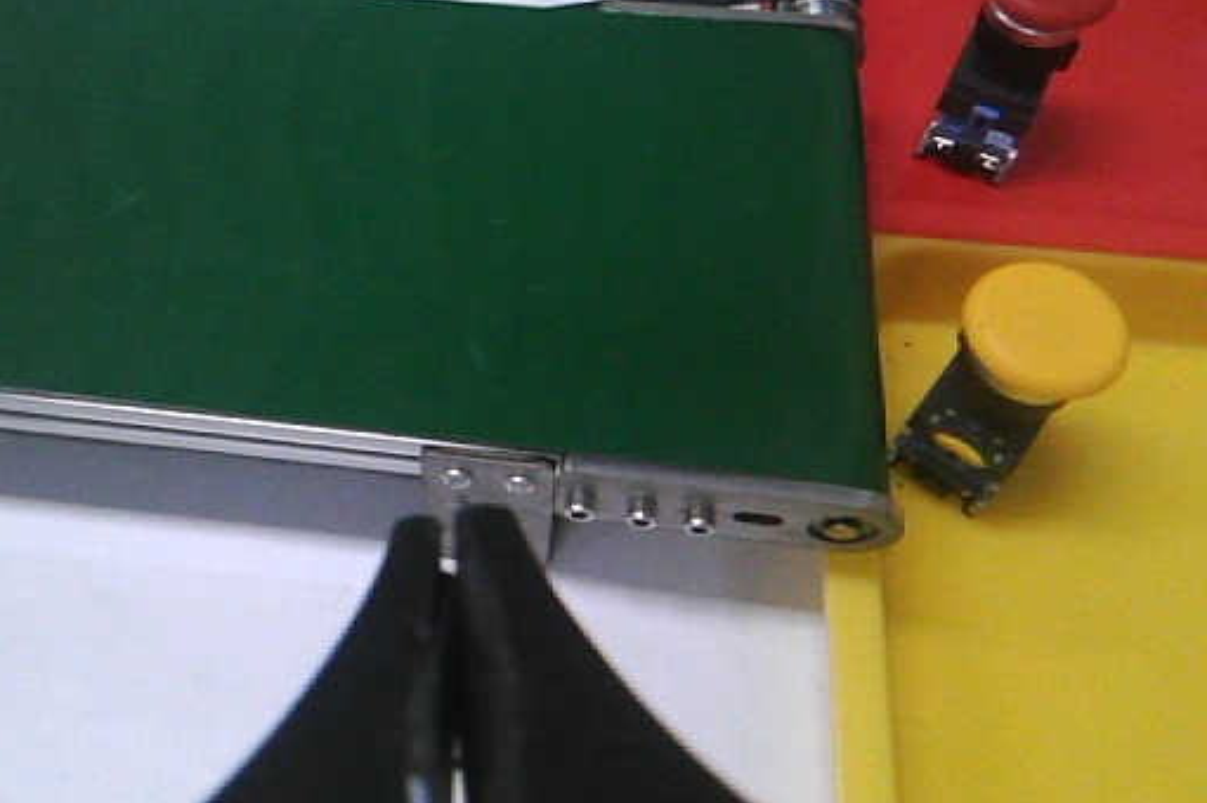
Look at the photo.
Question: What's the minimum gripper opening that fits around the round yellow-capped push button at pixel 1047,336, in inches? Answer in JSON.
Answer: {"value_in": 1.5}

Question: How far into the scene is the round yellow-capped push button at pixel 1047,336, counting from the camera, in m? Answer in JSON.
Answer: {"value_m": 0.284}

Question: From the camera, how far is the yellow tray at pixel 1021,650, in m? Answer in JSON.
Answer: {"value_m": 0.318}

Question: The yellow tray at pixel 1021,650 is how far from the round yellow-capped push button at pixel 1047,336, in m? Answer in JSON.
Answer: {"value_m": 0.094}

